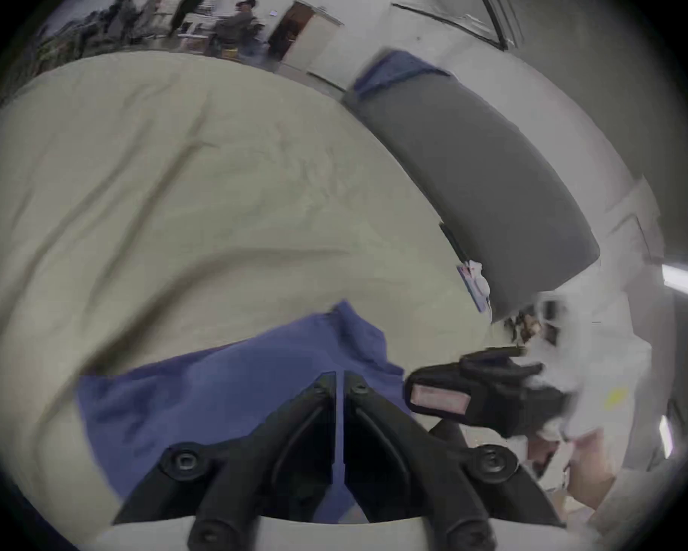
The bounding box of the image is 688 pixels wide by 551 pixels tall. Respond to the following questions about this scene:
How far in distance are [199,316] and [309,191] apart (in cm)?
27.5

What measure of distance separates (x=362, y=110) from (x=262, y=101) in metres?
0.715

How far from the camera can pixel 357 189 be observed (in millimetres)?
474

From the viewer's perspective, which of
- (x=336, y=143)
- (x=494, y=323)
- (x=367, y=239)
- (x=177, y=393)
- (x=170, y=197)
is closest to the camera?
(x=177, y=393)

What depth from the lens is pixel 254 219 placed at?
0.252m

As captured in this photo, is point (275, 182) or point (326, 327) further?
point (275, 182)

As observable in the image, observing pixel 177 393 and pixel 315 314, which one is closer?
pixel 177 393

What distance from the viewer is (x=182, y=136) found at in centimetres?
23.6

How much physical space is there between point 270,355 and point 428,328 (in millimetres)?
284

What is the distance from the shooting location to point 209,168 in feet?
0.802

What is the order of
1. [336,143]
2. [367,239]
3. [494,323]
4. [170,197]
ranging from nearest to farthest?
[170,197], [367,239], [336,143], [494,323]

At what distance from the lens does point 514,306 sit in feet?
2.008

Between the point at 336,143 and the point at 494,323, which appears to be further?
the point at 494,323

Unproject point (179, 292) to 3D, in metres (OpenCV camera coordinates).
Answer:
(-0.148, 0.015, 0.157)

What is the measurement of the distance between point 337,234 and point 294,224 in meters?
0.076

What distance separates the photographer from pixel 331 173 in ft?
1.456

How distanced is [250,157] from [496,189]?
2.532 feet

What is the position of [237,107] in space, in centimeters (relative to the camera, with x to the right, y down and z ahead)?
(-25.3, -41.0, 37.5)

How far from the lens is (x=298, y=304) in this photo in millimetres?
232

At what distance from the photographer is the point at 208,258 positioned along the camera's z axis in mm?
190

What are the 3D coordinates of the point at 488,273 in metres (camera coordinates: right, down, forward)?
(0.526, -0.010, 0.673)

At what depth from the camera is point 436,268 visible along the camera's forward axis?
520 millimetres

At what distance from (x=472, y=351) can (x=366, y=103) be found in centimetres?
122.8
